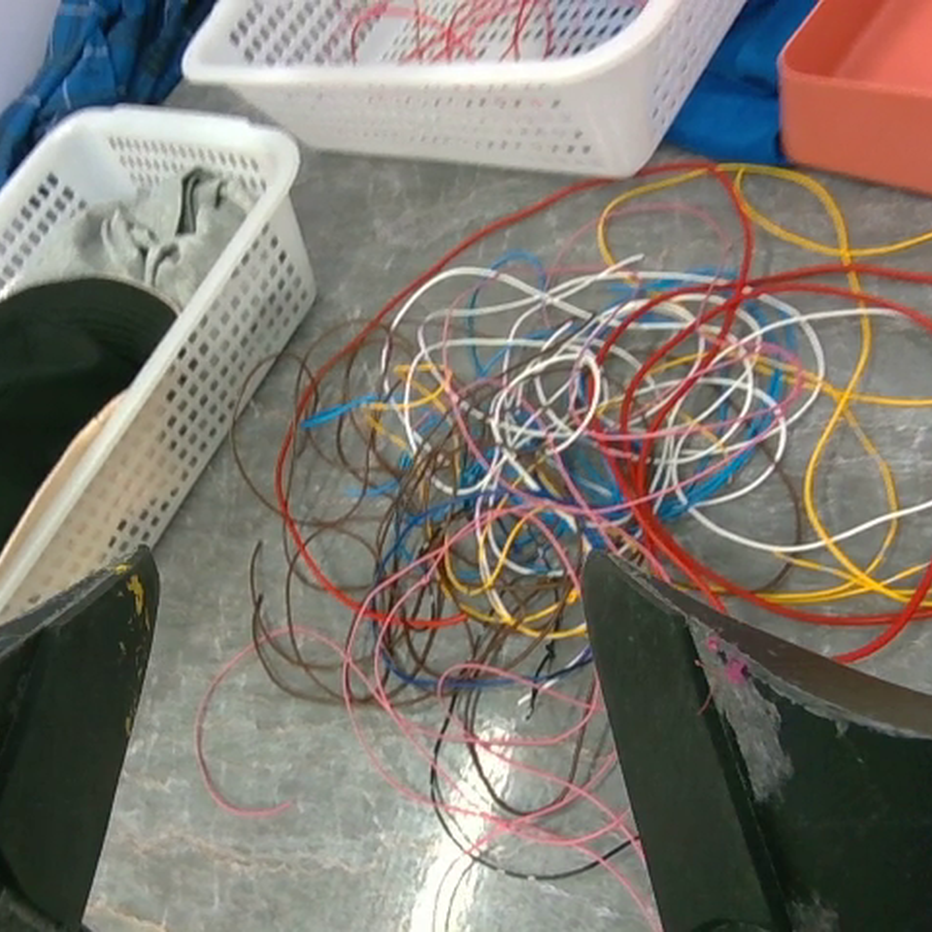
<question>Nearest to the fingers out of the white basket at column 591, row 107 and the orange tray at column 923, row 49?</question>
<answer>The white basket</answer>
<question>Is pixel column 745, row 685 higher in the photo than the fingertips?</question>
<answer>No</answer>
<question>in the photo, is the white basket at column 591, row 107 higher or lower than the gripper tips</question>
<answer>Higher</answer>
